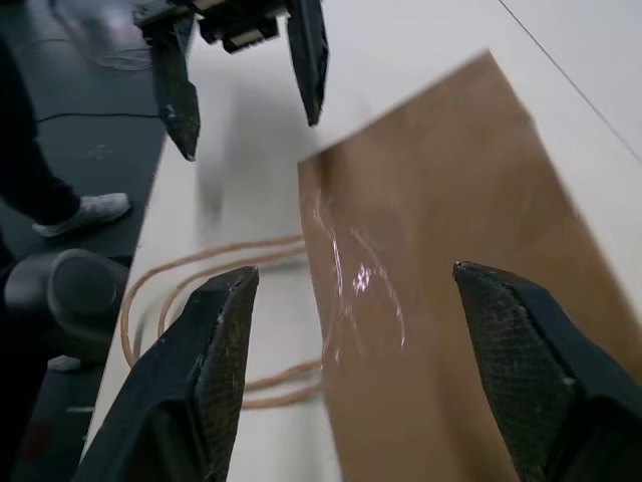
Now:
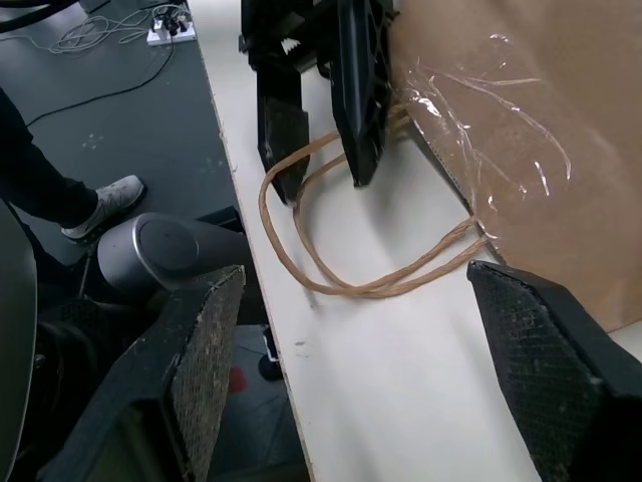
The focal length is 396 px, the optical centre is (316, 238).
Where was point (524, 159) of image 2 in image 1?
[374, 322]
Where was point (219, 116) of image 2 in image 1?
[154, 190]
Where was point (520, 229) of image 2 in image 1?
[350, 389]
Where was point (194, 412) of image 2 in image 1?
on the gripper
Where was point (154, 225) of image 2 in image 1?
[79, 264]
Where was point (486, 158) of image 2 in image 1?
[348, 310]
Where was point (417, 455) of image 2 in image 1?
out of view
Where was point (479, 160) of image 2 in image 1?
[343, 310]
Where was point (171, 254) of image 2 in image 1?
[85, 294]
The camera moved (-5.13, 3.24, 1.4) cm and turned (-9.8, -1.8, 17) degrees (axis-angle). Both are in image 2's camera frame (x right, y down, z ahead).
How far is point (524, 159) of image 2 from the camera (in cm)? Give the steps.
Same point in image 1: (374, 322)
Lens distortion: small
Without the rotation = (374, 322) rotated by (9.8, 1.8, -17) degrees = (397, 232)
Shift in x = 397 - 524 = -127 px
Pixels from centre = 397 - 316 = 81 px
Depth = (focal length * move right - pixels from centre * move ahead) / shift = (396 * (-5.13) - 81 * 1.4) / (-127) = (-2031.48 - 113.4) / (-127) = -2144.88 / (-127) = 16.9 cm
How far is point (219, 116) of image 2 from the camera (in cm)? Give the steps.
Same point in image 1: (154, 190)
Lens distortion: small
Without the rotation = (154, 190) rotated by (9.8, 1.8, -17) degrees = (147, 170)
Shift in x = 147 - 219 = -72 px
Pixels from centre = 147 - 316 = -169 px
Depth = (focal length * move right - pixels from centre * move ahead) / shift = (396 * (-5.13) - (-169) * 1.4) / (-72) = (-2031.48 - (-236.6)) / (-72) = -1794.88 / (-72) = 24.9 cm
